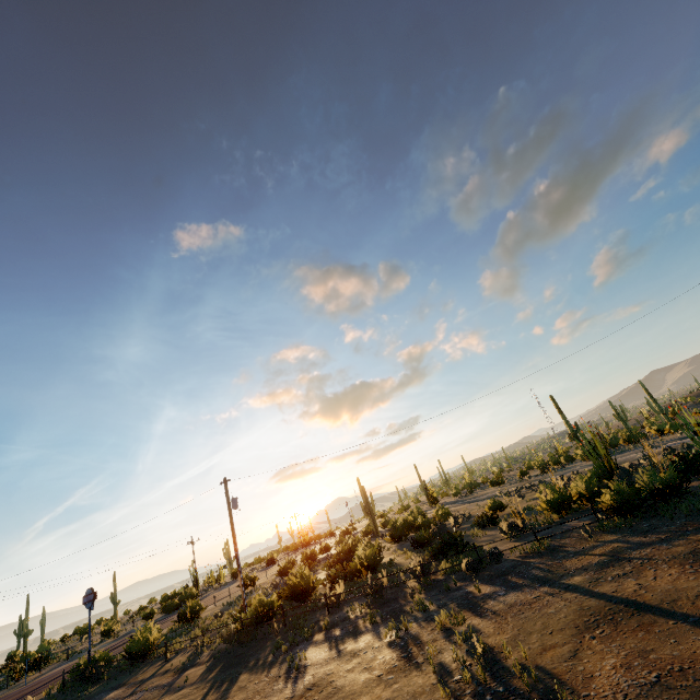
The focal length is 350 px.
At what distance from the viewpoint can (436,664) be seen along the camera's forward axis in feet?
28.7

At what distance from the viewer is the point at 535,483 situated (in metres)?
45.2

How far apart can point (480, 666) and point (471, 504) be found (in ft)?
147

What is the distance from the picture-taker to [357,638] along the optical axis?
41.5 ft

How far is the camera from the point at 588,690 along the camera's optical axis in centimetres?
596

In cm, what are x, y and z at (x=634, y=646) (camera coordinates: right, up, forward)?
(546, -569, 671)

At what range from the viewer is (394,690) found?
26.9 feet

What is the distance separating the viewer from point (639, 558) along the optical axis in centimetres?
1067

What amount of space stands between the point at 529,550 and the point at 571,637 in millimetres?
8471

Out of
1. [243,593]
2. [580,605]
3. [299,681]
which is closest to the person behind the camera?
[580,605]

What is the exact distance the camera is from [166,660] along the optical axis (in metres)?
18.9

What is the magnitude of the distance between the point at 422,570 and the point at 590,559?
7301mm

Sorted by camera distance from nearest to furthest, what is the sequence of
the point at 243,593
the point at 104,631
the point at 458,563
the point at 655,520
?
the point at 655,520 < the point at 458,563 < the point at 243,593 < the point at 104,631

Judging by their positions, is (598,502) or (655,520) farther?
(598,502)

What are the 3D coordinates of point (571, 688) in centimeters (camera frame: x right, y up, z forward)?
(391, -598, 618)

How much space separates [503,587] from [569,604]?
339 cm

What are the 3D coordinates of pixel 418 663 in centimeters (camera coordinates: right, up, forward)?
(179, -823, 919)

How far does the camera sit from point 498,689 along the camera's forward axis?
6.86 m

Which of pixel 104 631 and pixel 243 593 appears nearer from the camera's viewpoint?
pixel 243 593

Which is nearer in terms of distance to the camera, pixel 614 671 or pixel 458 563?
pixel 614 671

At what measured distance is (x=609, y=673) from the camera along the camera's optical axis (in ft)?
20.2

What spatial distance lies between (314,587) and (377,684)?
14.3m

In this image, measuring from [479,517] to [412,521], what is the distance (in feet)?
60.6
